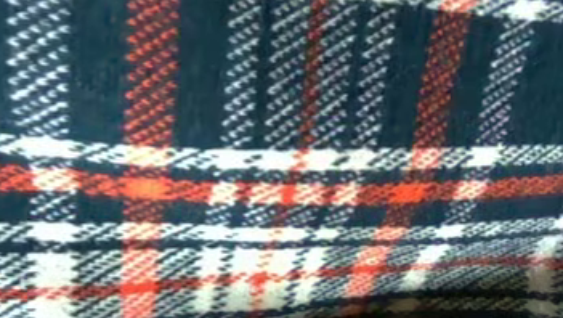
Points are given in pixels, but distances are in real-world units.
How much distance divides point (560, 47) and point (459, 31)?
0.053 feet

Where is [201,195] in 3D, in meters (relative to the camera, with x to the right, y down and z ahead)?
(-0.011, 0.005, 0.072)

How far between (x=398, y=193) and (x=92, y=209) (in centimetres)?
4.3

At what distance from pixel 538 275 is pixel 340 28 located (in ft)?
0.204

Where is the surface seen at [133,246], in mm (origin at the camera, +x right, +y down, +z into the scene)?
(-20, 12, 74)

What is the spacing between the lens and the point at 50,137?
6.5 centimetres

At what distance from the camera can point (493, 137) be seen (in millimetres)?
76

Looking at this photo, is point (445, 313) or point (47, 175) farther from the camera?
point (445, 313)

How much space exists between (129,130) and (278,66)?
2.0 centimetres

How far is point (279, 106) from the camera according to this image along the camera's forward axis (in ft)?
0.225

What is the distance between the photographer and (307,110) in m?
0.069

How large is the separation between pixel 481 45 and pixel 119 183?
0.051m

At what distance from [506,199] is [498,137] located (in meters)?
0.012

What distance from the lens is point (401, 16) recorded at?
0.066 m

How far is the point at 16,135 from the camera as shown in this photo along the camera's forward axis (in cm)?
6.5

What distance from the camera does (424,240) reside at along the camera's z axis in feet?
0.270

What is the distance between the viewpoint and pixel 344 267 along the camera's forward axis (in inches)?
3.24

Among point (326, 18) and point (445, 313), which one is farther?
point (445, 313)

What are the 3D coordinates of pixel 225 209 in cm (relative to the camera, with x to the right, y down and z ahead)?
(-0.8, 0.7, 7.4)

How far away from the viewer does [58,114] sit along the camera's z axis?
6.4cm
